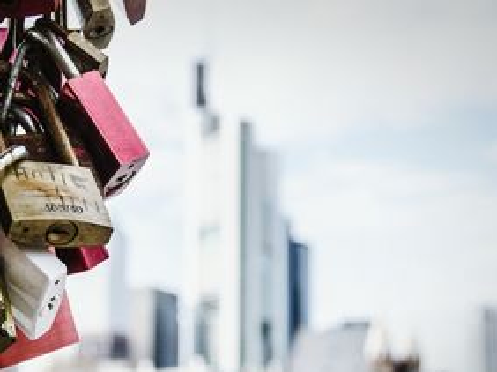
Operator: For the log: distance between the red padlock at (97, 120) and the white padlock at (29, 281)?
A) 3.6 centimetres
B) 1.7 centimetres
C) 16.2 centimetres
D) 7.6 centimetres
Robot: D
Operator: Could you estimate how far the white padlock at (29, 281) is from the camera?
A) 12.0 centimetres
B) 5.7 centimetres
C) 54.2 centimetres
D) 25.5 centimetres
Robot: C
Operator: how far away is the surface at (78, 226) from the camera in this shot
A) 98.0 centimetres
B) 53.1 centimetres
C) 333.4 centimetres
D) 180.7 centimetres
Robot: B
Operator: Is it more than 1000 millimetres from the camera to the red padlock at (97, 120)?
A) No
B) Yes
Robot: A
